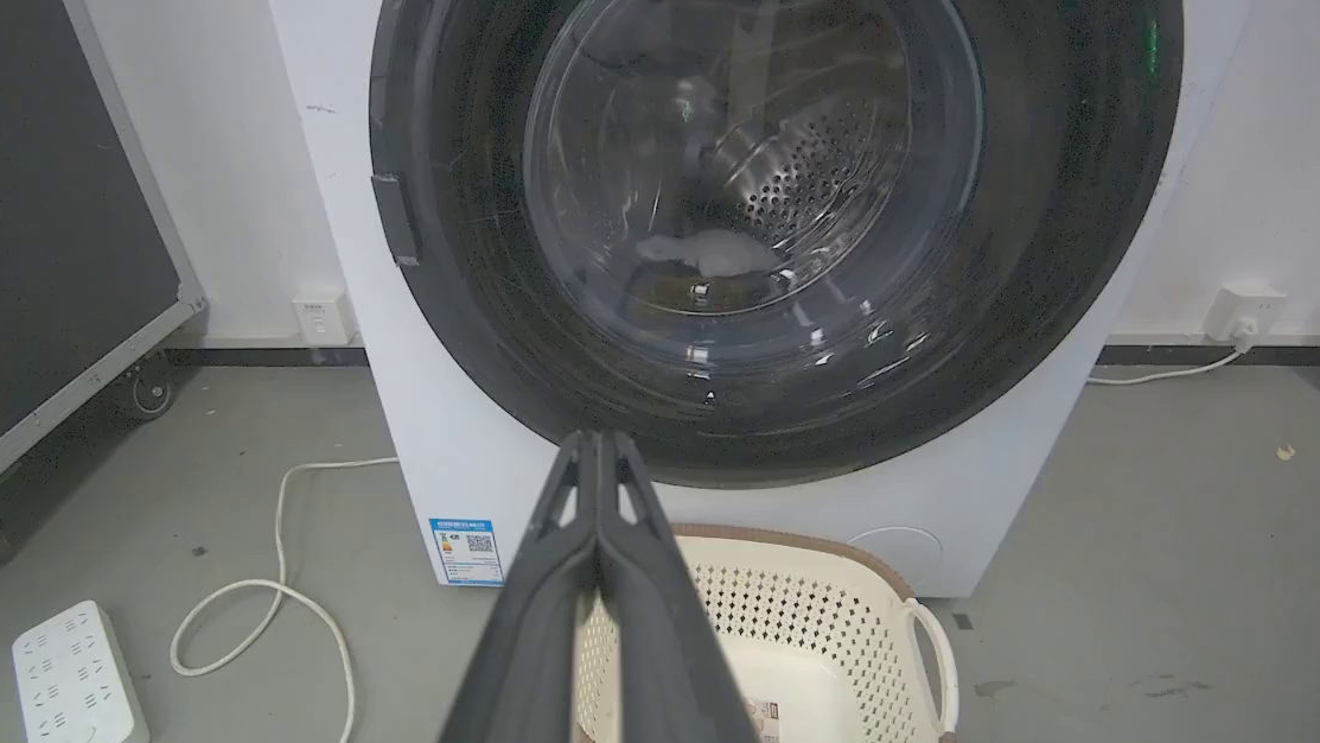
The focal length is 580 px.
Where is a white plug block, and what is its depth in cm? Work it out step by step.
Position in the image: (84, 725)
Opposite edges: (24, 723), (131, 686)
Span in the image = √((131 − 24)² + (723 − 686)²) = 113 px
Actual span ≈ 11.4 cm
Distance = focal length × actual span / span in the image = 580 × 11.4 / 113 = 58.5 cm
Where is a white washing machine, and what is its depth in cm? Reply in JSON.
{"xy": [748, 229], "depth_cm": 45.4}
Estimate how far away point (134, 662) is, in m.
0.662
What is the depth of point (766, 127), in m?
0.410
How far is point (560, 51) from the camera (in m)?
0.376
